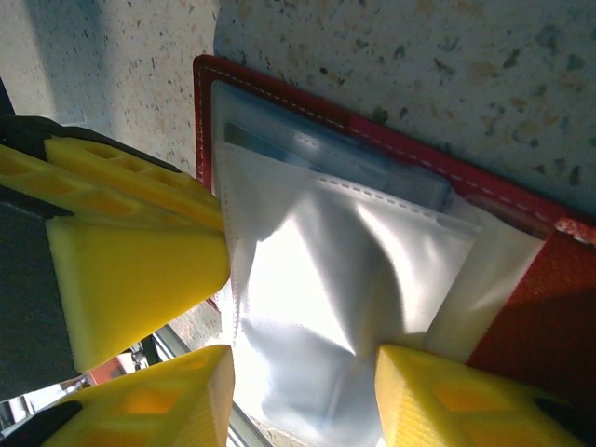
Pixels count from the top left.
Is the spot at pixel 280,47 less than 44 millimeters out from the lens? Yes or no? no
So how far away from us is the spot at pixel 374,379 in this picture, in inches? 4 inches
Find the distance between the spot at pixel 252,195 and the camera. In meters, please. 0.10 meters
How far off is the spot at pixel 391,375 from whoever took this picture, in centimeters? 8 centimeters
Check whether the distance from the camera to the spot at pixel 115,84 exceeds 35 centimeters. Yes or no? no
